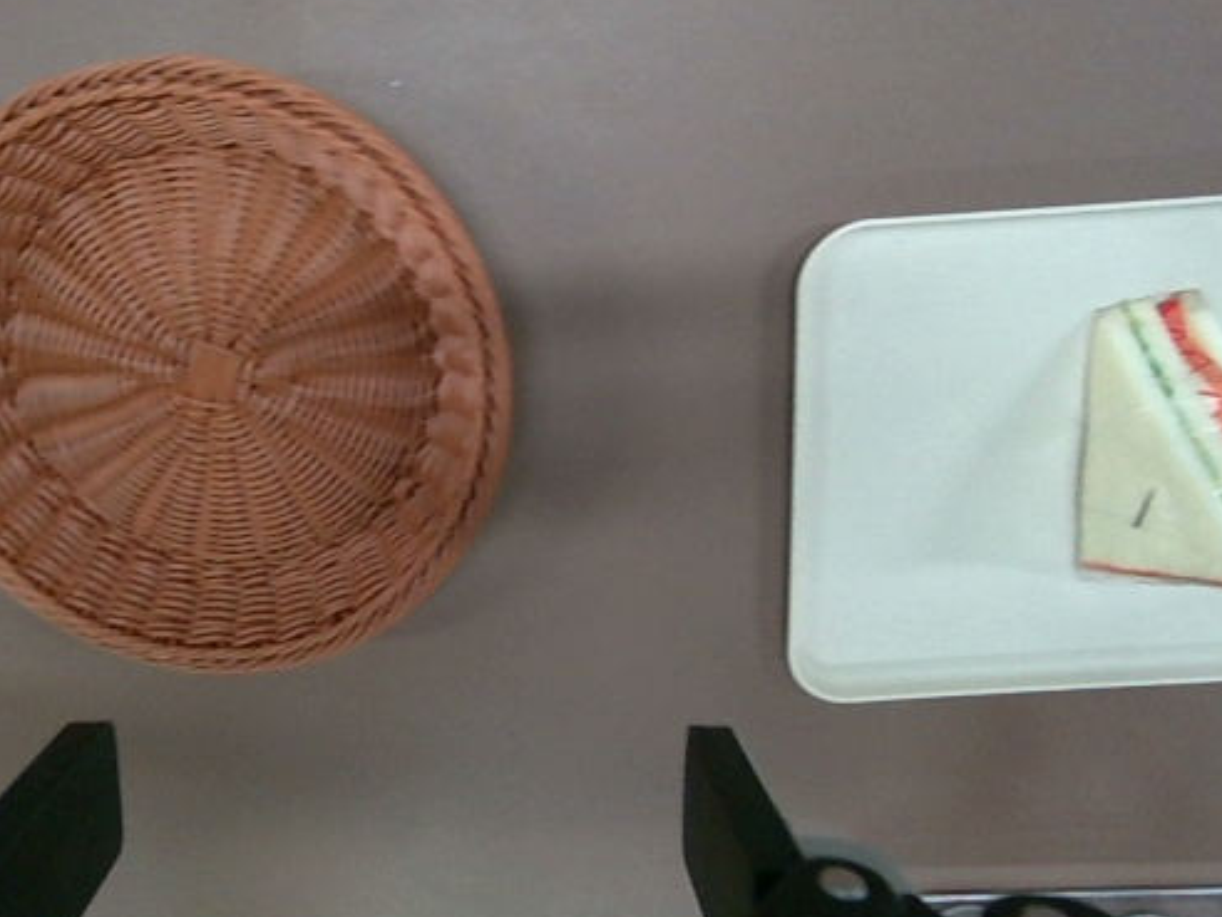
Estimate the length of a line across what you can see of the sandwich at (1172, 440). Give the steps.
True size: about 14.0 cm
Edges: (1172, 294), (1172, 580)
Size in pixels = 580 - 294 = 286 px
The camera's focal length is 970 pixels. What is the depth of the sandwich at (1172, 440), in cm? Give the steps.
Depth = focal length * true size / size in pixels = 970 * 14.0 / 286 = 47.5 cm
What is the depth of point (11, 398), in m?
0.488
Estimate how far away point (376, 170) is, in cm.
40.7
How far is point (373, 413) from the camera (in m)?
0.485
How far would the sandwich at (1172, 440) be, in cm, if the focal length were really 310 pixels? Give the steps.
Depth = focal length * true size / size in pixels = 310 * 14.0 / 286 = 15.2 cm
